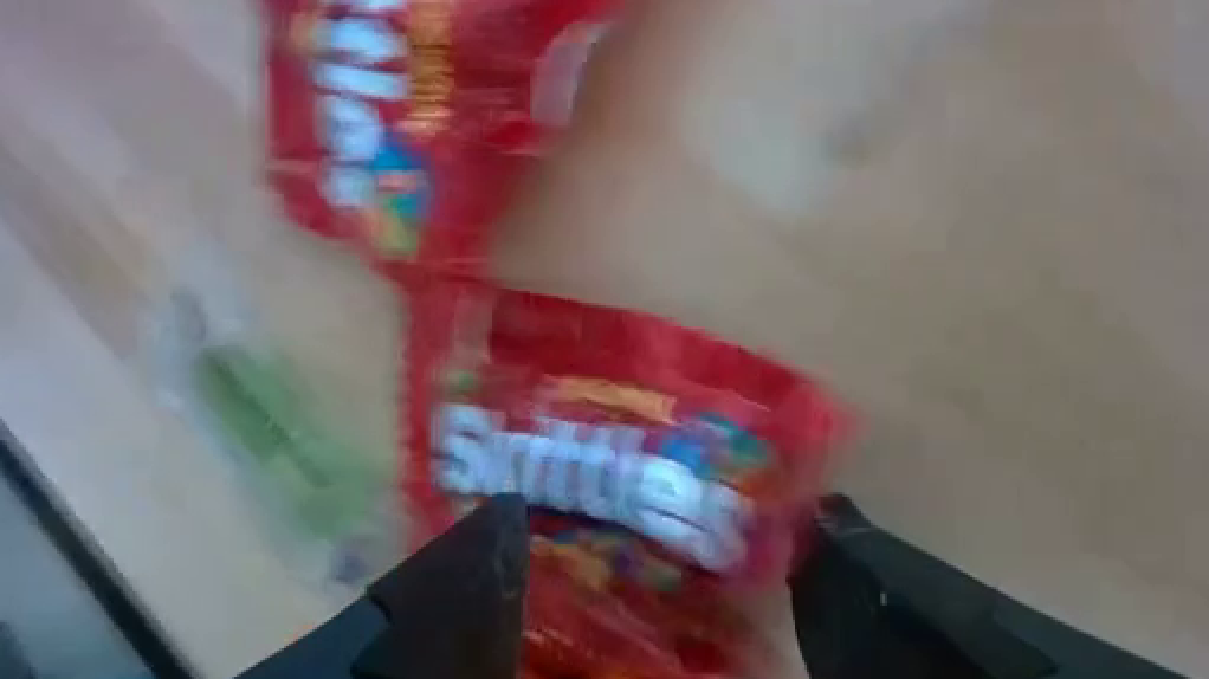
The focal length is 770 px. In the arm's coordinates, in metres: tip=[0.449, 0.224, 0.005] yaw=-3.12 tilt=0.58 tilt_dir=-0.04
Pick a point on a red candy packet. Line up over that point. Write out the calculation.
Red candy packet: pixel (424, 72)
Where the gripper would land: (677, 540)
Gap right in the picture ≈ -0.032 m
Gap up in the picture ≈ 0.062 m
Picture right, in the arm's axes = (cos(yaw), sin(yaw)) = (cos(-3.12), sin(-3.12)) = (-1.000, -0.022)
Picture up, in the arm's axes = (-sin(yaw), cos(yaw)) = (0.022, -1.000)
Move = gap right · picture right + gap up · picture up = -0.032 · (-1.000, -0.022) + 0.062 · (0.022, -1.000) = (0.033, -0.061) m
Goal = tip + move = (0.449, 0.224) + (0.033, -0.061) = (0.482, 0.163) m
Length of the move = √(0.033² + (-0.061)²) = 0.069 m
Lined up before moving (within 0.02 m)? 0.069 ≥ 0.02, so no
